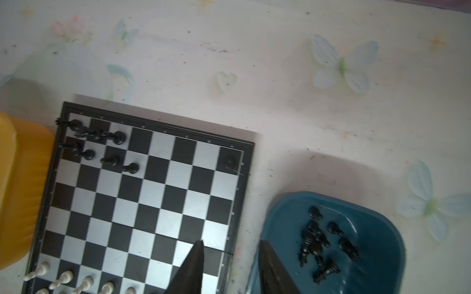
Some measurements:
> If you ran np.flipud on the photo, which side would the board @ (120,227) appear on, left or right? Return JSON.
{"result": "left"}
> To tow the black pawn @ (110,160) closer to the centre of the photo, which side of it should the rope be tied to, right or left? Return JSON.
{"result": "right"}
